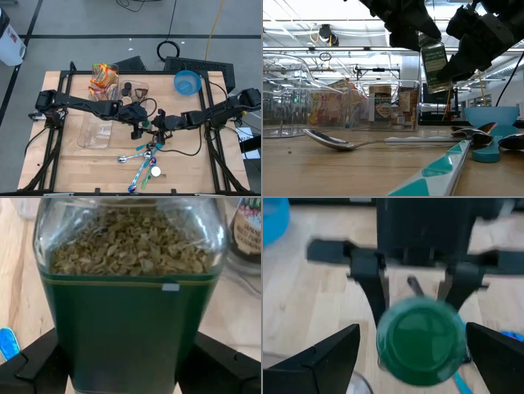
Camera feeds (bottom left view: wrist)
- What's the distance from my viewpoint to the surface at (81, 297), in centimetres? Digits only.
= 6.1
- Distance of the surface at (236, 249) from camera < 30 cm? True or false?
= true
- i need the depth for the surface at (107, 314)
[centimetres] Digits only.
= 6.4
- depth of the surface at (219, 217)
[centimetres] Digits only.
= 5.8
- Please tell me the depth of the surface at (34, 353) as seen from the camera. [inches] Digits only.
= 2.8
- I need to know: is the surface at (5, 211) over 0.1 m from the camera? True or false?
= true
